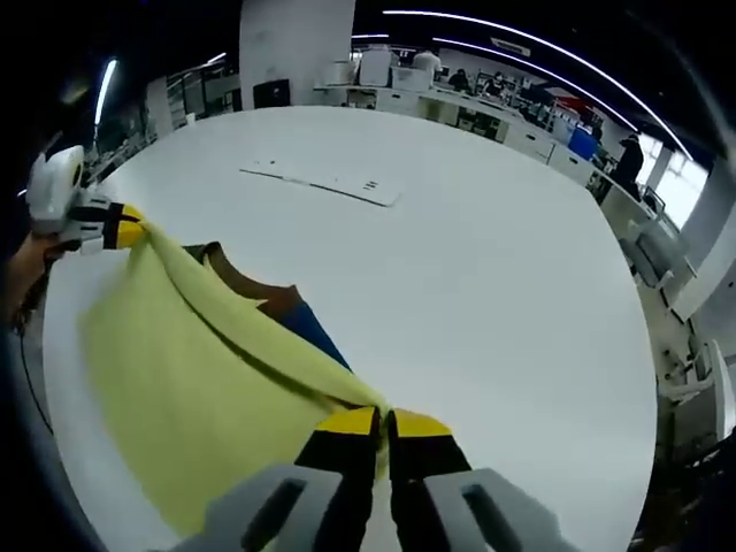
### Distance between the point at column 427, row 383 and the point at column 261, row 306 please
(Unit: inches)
5.2 inches.

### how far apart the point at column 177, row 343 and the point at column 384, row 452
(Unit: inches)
6.5 inches.

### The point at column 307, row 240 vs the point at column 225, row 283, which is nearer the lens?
The point at column 225, row 283.

